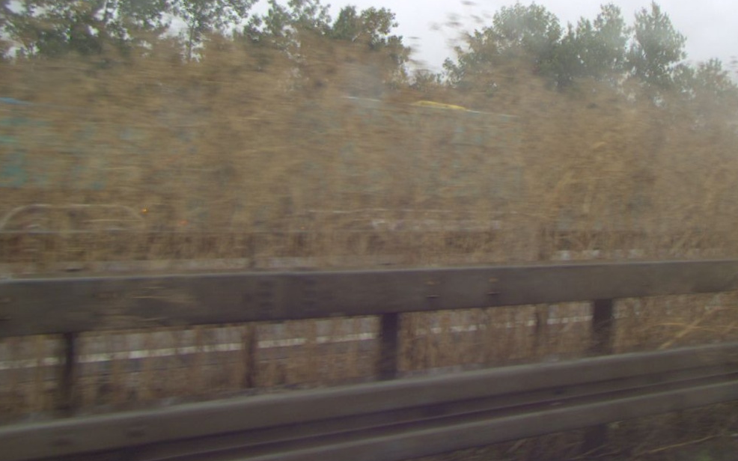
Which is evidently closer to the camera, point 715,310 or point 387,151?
point 387,151

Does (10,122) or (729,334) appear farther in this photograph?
(729,334)

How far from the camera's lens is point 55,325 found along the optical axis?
2541 millimetres

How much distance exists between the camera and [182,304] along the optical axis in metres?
2.66

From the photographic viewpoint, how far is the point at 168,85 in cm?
335

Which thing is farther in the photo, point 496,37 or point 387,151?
point 496,37

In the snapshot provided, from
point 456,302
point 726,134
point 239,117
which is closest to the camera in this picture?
point 456,302

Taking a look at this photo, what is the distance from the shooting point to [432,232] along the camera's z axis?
348cm

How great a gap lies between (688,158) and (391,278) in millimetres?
3001

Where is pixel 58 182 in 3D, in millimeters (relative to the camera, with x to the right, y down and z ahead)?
(-1300, -196, 3158)

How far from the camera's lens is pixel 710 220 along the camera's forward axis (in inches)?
195

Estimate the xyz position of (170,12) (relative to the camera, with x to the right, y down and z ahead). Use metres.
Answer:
(-0.89, -0.95, 3.34)

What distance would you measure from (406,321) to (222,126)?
1273 mm

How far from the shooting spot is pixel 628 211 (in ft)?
15.4

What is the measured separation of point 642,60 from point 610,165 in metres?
39.2

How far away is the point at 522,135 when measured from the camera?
391cm

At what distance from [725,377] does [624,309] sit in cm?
70

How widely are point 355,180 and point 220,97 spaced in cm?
79

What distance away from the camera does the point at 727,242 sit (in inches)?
184

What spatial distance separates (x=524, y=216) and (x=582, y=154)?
47 cm

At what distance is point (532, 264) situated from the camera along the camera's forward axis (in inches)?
144

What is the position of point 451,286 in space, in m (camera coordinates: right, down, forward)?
(0.38, 0.24, 3.37)

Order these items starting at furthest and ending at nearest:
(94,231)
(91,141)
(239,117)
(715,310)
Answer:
(715,310), (239,117), (91,141), (94,231)
